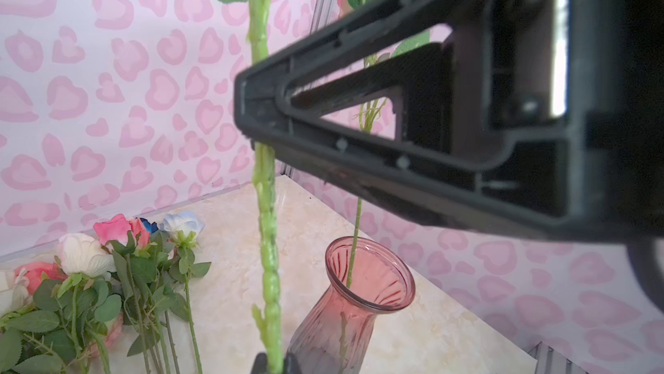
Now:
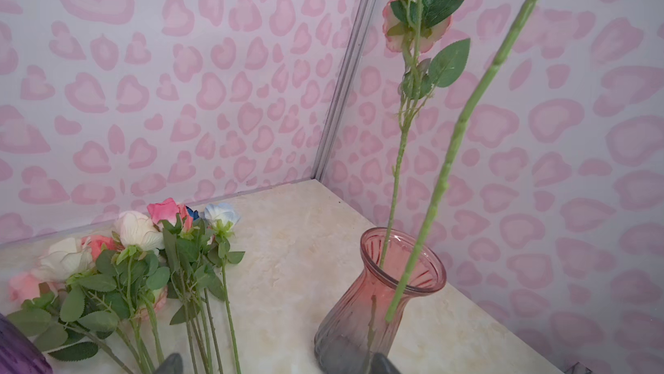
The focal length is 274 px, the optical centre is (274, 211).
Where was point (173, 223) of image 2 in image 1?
[124, 243]
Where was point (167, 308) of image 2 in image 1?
[124, 337]
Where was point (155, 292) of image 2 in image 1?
[107, 323]
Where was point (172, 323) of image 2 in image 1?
[130, 353]
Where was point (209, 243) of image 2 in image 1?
[170, 258]
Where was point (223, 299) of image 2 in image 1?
[187, 320]
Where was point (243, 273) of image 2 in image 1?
[210, 287]
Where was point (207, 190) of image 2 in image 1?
[168, 196]
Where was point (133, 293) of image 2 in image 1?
[79, 329]
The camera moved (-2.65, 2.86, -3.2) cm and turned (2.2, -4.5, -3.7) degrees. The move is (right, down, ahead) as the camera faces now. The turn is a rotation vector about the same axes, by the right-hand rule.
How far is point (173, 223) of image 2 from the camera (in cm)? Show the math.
In image 1: (124, 243)
Lens distortion: small
Corrected for the turn = (124, 243) rotated by (-2.2, 4.5, 3.7) degrees = (148, 244)
Parallax in x = 148 - 173 = -25 px
Pixels from centre = 148 - 274 = -126 px
Depth = (focal length * move right - pixels from centre * move ahead) / parallax = (274 * (-2.65) - (-126) * (-3.2)) / (-25) = (-726.1 - 403.2) / (-25) = -1129.3 / (-25) = 45.2 cm
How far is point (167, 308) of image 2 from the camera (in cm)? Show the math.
In image 1: (124, 337)
Lens distortion: small, but non-square pixels can throw off triangulation
Depth ~ 45.0 cm
